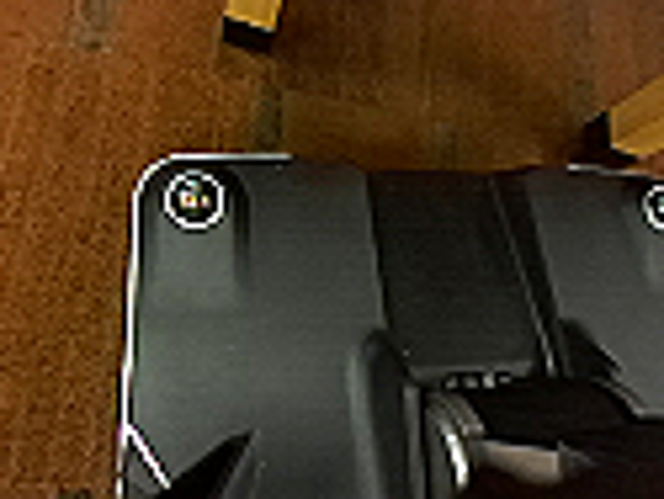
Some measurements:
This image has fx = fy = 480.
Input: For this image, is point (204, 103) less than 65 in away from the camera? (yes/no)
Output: Yes
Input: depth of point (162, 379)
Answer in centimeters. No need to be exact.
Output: About 40 cm from the camera.
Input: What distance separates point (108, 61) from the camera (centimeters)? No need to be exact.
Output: 74 cm, roughly.
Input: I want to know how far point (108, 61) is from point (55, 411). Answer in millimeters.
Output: It comes to 516 mm.
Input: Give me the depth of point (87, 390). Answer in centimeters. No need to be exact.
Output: 64 cm from the camera.
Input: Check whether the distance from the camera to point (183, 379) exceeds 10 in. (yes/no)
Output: Yes
